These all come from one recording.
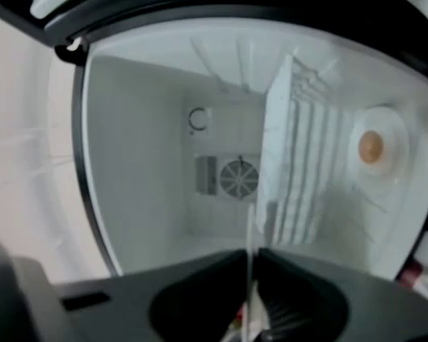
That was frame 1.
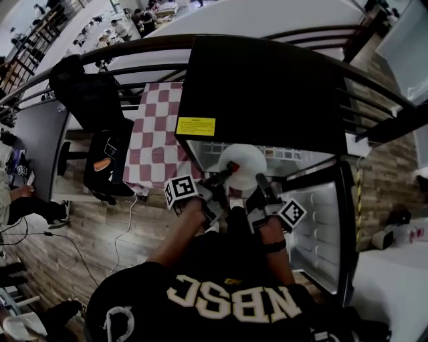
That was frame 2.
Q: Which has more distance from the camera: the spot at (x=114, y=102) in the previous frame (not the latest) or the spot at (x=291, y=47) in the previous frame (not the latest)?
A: the spot at (x=114, y=102) in the previous frame (not the latest)
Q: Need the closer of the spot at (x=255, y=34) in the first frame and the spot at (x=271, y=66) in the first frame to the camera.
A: the spot at (x=255, y=34) in the first frame
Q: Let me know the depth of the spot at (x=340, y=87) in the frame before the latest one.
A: 154 mm
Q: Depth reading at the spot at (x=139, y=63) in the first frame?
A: 157 mm
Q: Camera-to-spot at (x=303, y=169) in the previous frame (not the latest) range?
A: 302 mm
